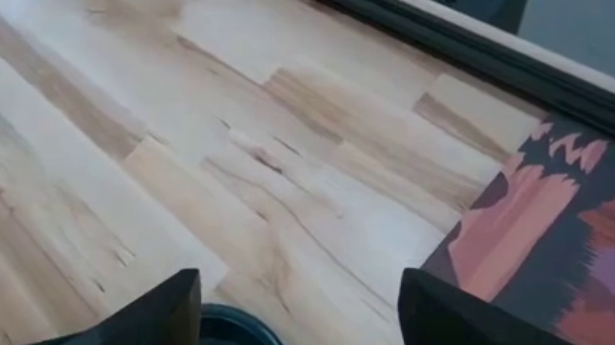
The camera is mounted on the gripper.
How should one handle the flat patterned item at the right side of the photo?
It should be lifted gently by its edge so that it is not creased or scratched.
Who's farther from the camera here, pixel (276, 56) or pixel (436, 153)?
Pixel (276, 56)
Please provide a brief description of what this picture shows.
The picture shows a light wood-grain surface with two dark gripper fingers and part of a dark rounded rim at the bottom, a flat item with pink and dark brushstroke-like patterns at the right, and a dark rail across the upper right.
What distance is there between the point at (602, 249) and pixel (436, 153) in centimeters?
Roughly 11.9 centimetres
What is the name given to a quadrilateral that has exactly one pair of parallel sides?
Such a quadrilateral is called a trapezoid, or a trapezium in British usage.
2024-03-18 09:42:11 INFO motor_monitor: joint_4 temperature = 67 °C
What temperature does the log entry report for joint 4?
67 °C
Is pixel (108, 191) at a shallower depth than the point at (602, 249)?
No
